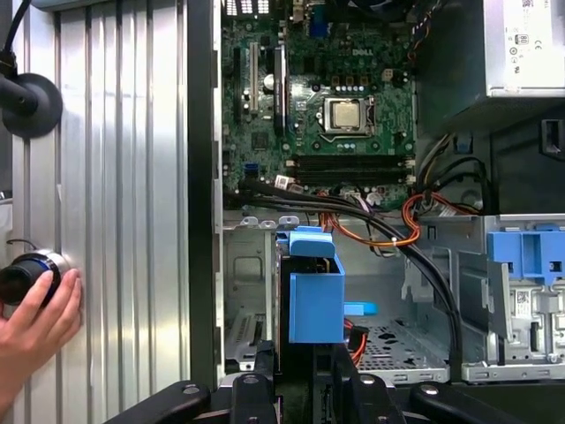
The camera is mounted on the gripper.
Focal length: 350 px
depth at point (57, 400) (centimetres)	44.2
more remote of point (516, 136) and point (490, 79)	point (516, 136)
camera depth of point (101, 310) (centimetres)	44.5
